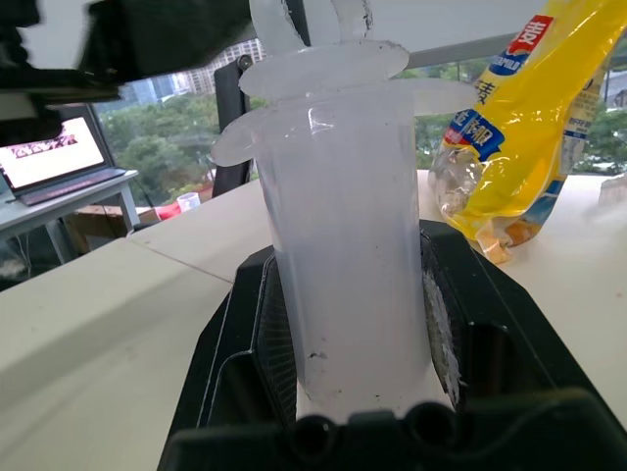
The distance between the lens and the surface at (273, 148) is 7.5 cm.
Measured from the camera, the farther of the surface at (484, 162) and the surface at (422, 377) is the surface at (484, 162).
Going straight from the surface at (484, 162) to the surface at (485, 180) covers 1.3 cm.
